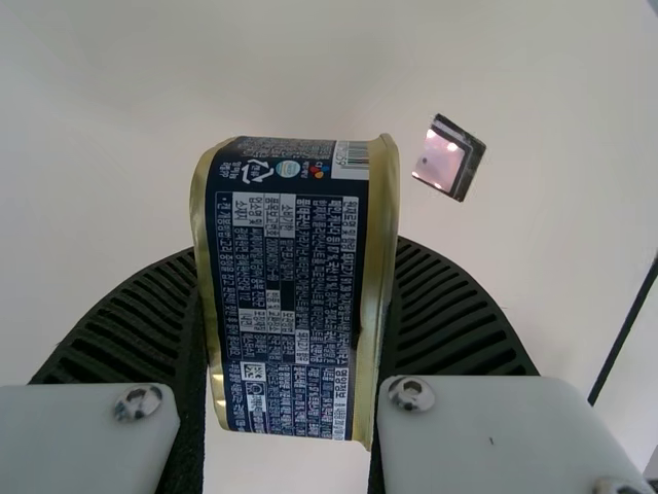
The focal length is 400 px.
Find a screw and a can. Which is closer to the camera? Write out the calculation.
Screw: pixel (140, 400), depth ≈ 6.7 cm
Can: pixel (293, 216), depth ≈ 9.3 cm
Comparison: 6.7 < 9.3
Closer to the camera: screw
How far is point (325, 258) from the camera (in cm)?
9.6
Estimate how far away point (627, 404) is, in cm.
58.6
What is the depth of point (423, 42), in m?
0.28
